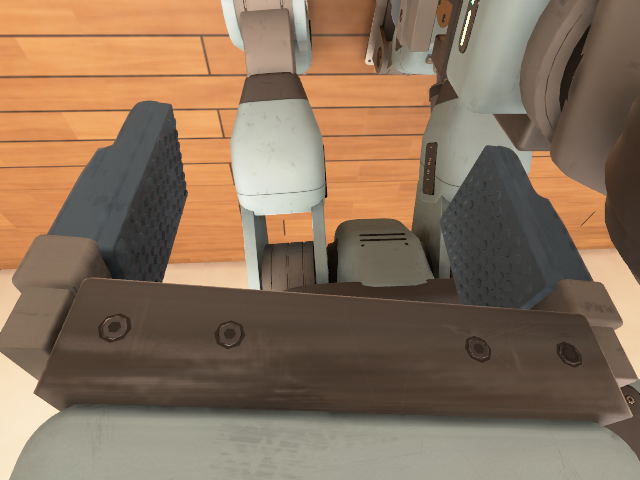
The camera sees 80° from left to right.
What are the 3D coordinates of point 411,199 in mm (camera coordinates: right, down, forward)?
(405, -179, 1694)

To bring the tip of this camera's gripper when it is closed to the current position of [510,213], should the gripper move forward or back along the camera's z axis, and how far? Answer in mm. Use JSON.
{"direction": "back", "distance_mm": 25}

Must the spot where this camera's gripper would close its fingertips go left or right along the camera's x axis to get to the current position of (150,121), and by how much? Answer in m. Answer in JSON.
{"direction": "left", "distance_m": 0.047}

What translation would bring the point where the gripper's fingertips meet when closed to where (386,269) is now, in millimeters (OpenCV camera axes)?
(93, 66, 421)

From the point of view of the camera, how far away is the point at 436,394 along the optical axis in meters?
0.06

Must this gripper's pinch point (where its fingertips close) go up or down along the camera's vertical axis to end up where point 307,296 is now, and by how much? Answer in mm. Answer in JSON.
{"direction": "down", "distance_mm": 33}

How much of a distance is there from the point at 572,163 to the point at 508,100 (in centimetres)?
3.0

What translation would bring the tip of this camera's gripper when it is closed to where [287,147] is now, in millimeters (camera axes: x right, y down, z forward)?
(-48, -106, 406)

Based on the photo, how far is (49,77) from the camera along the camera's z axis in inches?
44.82

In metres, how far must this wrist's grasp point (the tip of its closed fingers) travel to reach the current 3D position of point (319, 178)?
0.43

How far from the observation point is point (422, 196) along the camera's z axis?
66.8 cm

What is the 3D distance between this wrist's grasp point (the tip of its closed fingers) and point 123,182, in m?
0.06

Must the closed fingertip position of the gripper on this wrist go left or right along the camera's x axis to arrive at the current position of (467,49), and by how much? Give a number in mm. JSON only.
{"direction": "right", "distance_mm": 48}

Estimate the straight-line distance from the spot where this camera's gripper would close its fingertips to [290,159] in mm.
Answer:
420

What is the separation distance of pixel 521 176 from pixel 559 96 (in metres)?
0.03

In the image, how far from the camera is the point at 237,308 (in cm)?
6.5

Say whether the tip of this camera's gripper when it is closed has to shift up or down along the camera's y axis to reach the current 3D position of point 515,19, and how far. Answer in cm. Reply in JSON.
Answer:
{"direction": "up", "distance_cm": 4.2}

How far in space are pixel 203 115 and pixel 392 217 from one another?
3.102 feet

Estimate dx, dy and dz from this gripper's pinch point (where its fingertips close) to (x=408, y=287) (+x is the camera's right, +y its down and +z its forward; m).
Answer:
(0.120, 0.089, 0.400)

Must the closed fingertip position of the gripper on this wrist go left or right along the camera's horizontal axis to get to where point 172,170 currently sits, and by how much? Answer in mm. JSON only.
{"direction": "left", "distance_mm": 47}
